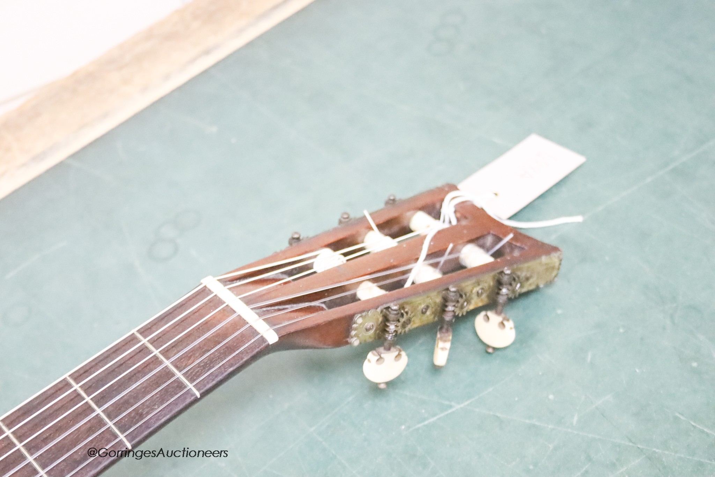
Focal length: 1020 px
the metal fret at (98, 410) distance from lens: 16 in
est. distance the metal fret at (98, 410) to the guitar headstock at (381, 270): 5 in
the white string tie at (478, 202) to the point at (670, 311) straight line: 4 in
